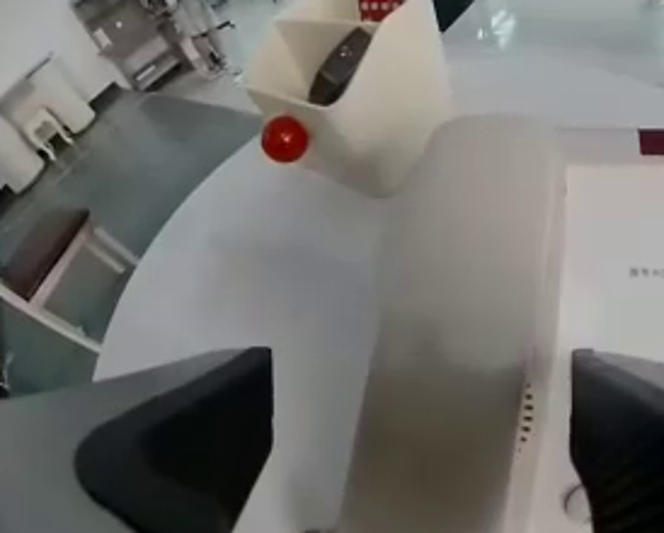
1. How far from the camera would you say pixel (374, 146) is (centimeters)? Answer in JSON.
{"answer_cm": 20.1}
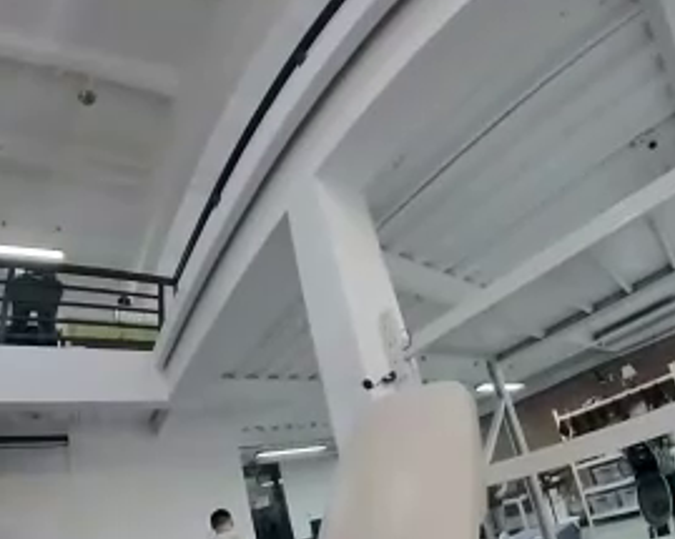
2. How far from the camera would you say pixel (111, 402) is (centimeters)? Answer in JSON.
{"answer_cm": 277.4}
